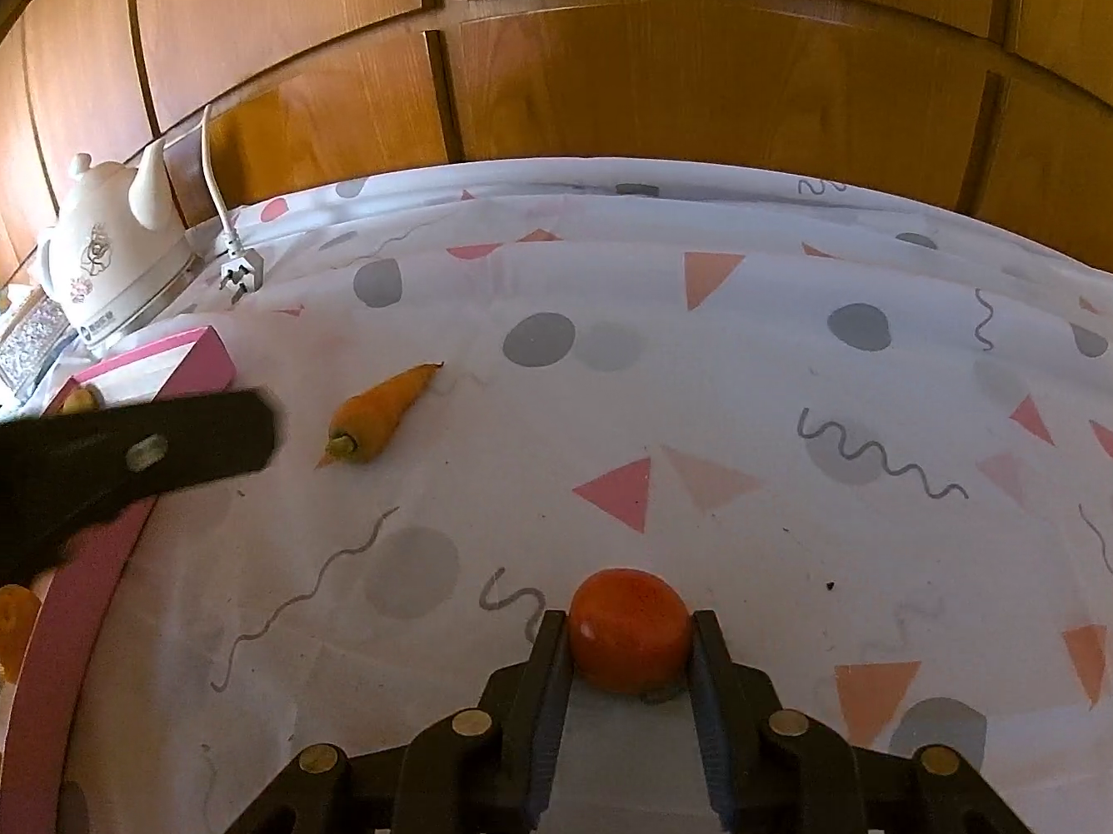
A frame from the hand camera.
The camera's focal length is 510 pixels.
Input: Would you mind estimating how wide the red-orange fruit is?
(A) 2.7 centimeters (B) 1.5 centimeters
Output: (A)
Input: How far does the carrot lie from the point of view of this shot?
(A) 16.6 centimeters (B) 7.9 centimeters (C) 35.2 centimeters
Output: (A)
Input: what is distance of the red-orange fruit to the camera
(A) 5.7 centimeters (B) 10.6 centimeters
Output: (B)
